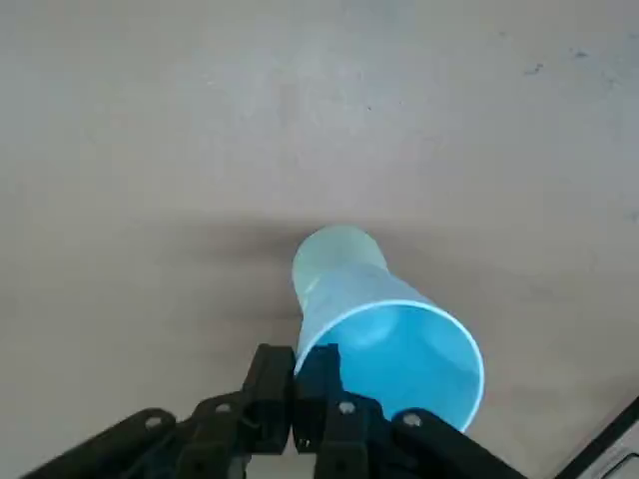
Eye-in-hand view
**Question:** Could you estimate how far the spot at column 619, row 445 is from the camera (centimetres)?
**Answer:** 34.9 cm.

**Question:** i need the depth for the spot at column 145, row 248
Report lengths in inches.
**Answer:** 11.8 in.

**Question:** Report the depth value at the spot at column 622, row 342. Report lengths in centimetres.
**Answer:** 33.4 cm.

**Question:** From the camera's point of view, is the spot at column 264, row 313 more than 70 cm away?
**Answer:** No.

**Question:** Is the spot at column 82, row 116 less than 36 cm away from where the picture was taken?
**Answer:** Yes.

